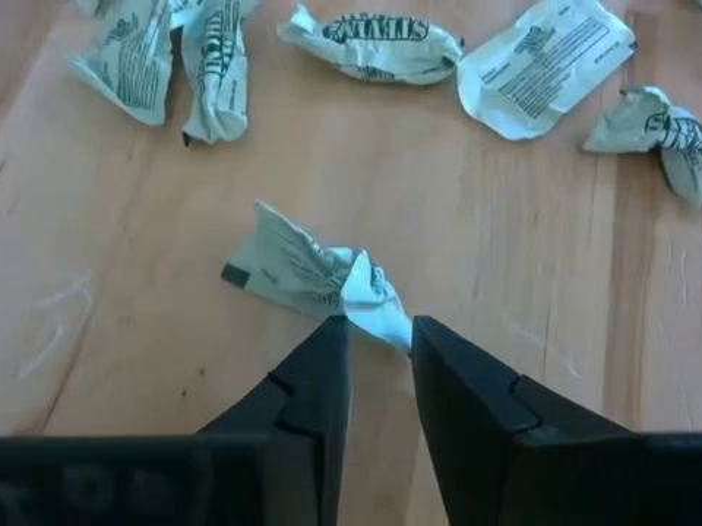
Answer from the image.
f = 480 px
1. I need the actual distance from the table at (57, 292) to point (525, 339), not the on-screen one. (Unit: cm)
~12 cm
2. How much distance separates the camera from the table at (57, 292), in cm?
~12 cm
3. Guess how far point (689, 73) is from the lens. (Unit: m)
~0.15 m
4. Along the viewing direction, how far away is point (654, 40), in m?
~0.15 m
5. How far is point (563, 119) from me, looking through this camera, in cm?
~14 cm
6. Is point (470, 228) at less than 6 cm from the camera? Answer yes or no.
no
